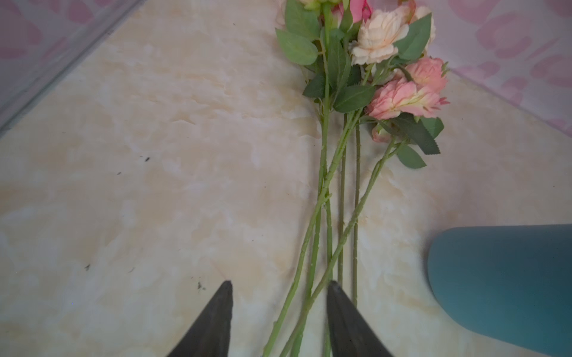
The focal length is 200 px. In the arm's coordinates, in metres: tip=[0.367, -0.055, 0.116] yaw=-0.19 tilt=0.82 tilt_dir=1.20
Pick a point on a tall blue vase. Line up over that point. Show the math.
Tall blue vase: pixel (499, 272)
Spot straight below the gripper: (255, 272)
Gap right in the picture ~ 0.188 m
Gap up in the picture ~ 0.004 m
Picture right, in the arm's axes = (cos(yaw), sin(yaw)) = (cos(-0.19), sin(-0.19)) = (0.982, -0.189)
Picture up, in the arm's axes = (-sin(yaw), cos(yaw)) = (0.189, 0.982)
Move = gap right * picture right + gap up * picture up = 0.188 * (0.982, -0.189) + 0.004 * (0.189, 0.982) = (0.185, -0.032) m
Goal = tip + move = (0.367, -0.055) + (0.185, -0.032) = (0.552, -0.087) m
Distance to move = sqrt(0.185**2 + (-0.032)**2) = 0.188 m
Lined up already (within 0.02 m)? 0.188 >= 0.02, so no
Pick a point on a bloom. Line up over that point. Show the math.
Bloom: pixel (386, 27)
Spot straight below the gripper: (255, 272)
Gap right in the picture ~ 0.132 m
Gap up in the picture ~ 0.241 m
Picture right, in the arm's axes = (cos(yaw), sin(yaw)) = (cos(-0.19), sin(-0.19)) = (0.982, -0.189)
Picture up, in the arm's axes = (-sin(yaw), cos(yaw)) = (0.189, 0.982)
Move = gap right * picture right + gap up * picture up = 0.132 * (0.982, -0.189) + 0.241 * (0.189, 0.982) = (0.175, 0.212) m
Goal = tip + move = (0.367, -0.055) + (0.175, 0.212) = (0.542, 0.157) m
Distance to move = sqrt(0.175**2 + 0.212**2) = 0.275 m
Lined up already (within 0.02 m)? 0.275 >= 0.02, so no
